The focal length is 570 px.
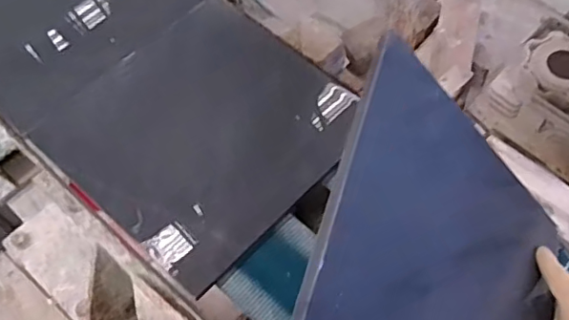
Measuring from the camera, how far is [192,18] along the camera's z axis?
0.799 metres

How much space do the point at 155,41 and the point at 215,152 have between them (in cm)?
19.7

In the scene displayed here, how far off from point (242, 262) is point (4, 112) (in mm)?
355

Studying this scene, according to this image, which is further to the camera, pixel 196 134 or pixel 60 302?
pixel 60 302

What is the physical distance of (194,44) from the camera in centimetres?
78.5

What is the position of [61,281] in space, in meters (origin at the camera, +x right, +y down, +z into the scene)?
(-0.382, 0.214, 1.007)

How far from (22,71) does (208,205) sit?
0.312 meters

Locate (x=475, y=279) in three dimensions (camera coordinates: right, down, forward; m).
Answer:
(0.168, 0.105, 0.472)

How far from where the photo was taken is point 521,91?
616 millimetres

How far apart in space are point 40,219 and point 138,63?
1.428ft

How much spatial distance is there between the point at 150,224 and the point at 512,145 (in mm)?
433

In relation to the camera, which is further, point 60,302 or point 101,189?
point 60,302

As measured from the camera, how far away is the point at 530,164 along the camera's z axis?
656 mm

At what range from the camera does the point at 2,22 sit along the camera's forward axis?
0.816 meters

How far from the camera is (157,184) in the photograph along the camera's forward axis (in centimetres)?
67.4

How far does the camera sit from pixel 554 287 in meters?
0.495

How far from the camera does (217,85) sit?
29.79 inches

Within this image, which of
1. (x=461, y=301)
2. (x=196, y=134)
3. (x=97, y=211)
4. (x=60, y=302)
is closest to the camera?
(x=461, y=301)

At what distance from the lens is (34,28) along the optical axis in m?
0.805

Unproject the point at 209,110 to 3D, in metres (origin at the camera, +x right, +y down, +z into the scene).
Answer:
(-0.091, -0.059, 0.740)

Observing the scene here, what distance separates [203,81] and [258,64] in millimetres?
74

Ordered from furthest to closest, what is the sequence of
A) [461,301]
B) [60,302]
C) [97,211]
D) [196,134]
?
1. [60,302]
2. [196,134]
3. [97,211]
4. [461,301]
